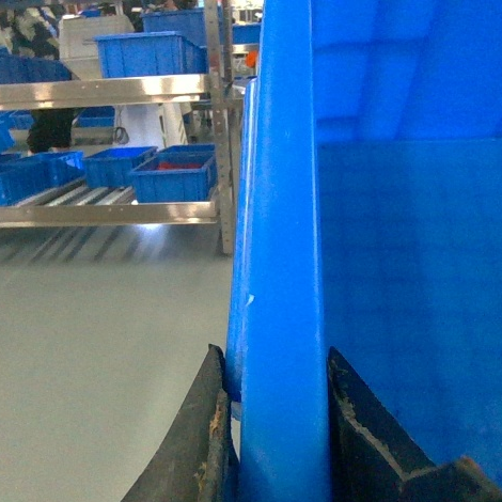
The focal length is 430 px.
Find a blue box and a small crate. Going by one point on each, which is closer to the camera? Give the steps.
Blue box: pixel (165, 52), depth: about 168.9 cm
Small crate: pixel (169, 186), depth: about 198.4 cm
Depths: 168.9 < 198.4
Closer to the camera: blue box
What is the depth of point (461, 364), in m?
0.225
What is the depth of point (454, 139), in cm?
29.0
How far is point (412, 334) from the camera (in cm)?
23.5
